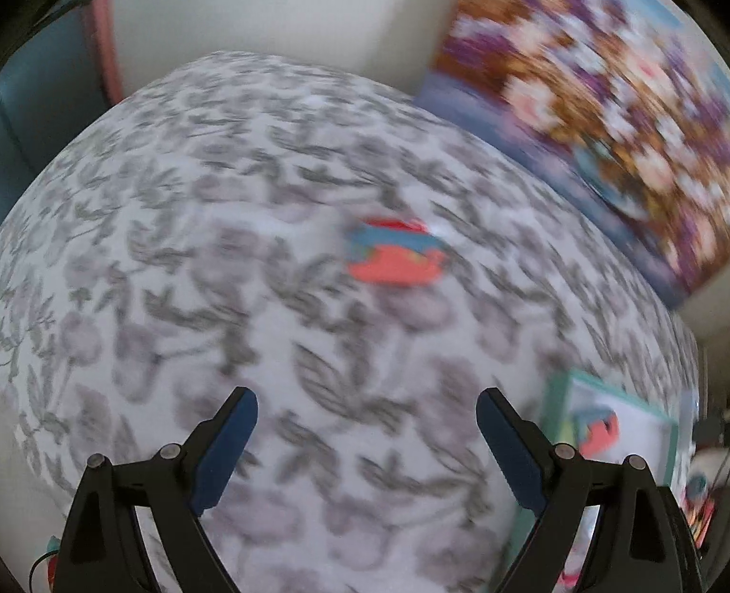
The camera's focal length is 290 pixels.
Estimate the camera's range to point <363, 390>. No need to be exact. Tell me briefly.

About 0.19m from the camera.

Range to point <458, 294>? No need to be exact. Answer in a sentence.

I'd say 0.24m.

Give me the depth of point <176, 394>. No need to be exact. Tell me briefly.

0.17m.

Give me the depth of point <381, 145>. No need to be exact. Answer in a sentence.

The depth is 0.31m.

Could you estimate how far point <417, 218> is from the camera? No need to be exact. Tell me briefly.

0.27m from the camera.

